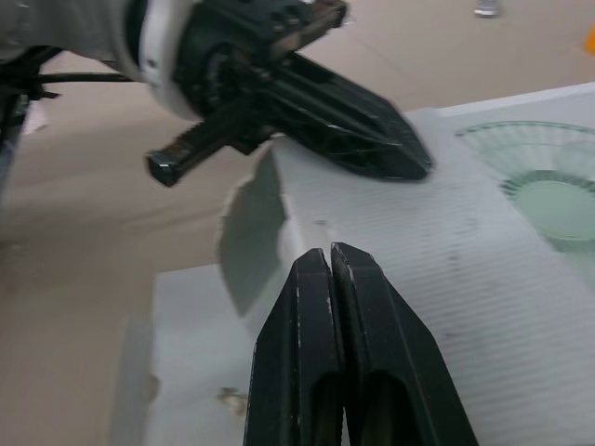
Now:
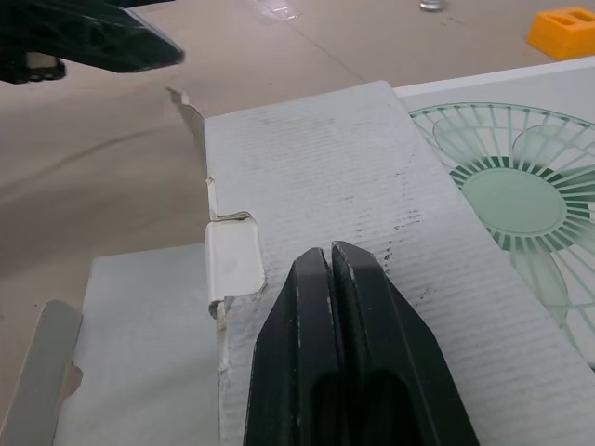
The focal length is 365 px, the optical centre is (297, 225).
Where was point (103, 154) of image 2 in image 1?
hidden
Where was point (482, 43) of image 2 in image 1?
[537, 50]
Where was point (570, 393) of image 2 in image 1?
out of view
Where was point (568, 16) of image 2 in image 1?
out of view
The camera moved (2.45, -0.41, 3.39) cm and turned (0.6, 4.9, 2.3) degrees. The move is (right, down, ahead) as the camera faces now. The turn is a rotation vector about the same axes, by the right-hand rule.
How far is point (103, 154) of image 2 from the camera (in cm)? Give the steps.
Match in image 1: hidden, so can't triangulate
Depth by eye ≈ 27.8 cm
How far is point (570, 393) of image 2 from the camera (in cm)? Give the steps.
Match in image 1: out of view, so can't triangulate
Depth by eye ≈ 7.8 cm
